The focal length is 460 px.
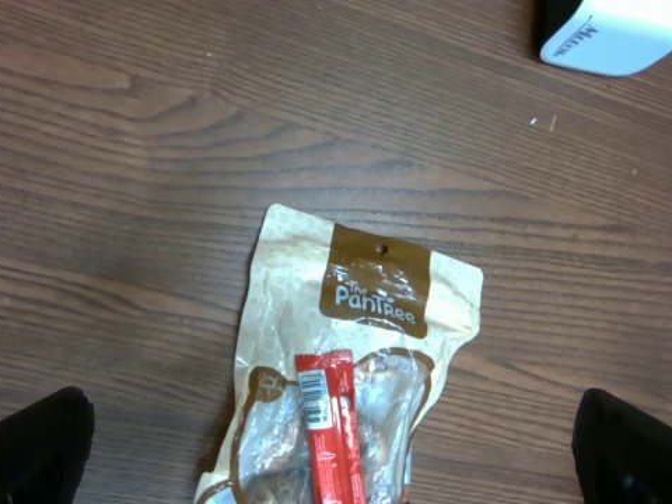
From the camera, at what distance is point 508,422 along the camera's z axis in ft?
1.06

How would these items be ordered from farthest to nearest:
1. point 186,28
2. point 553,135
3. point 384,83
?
point 553,135 > point 384,83 > point 186,28

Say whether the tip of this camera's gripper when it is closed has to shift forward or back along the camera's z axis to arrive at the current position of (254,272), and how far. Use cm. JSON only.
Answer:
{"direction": "forward", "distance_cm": 17.6}

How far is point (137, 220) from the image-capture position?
0.27m

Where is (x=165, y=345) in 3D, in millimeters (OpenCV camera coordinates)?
(-102, 56, 271)

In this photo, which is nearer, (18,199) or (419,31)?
(18,199)

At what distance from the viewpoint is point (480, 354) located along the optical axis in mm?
319

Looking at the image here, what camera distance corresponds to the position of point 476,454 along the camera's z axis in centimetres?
31.5

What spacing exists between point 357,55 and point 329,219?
0.374 feet

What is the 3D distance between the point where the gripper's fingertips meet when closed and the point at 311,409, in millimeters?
175

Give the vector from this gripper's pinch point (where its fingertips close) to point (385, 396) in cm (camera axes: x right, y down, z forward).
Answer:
(3.3, 5.4, 18.1)

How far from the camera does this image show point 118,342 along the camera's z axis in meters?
0.27

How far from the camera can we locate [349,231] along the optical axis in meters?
0.30

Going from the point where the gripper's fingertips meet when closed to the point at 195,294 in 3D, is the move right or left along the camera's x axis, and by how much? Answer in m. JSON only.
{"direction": "left", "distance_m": 0.083}

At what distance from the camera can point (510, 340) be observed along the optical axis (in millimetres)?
325

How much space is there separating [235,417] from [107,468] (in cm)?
8.0

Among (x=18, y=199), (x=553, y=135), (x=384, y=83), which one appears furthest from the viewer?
(x=553, y=135)

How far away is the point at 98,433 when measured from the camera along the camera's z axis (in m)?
0.26

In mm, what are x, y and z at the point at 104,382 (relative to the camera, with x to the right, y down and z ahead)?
(-136, 77, 262)

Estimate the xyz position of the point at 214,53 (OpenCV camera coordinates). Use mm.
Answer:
(-77, -125, 286)

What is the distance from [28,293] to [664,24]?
42.4 centimetres

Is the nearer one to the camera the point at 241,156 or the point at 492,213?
the point at 241,156

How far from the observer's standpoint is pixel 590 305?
0.34 m

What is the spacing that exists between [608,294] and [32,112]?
0.41 metres

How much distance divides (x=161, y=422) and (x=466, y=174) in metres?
0.26

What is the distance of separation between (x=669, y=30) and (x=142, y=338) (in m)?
0.39
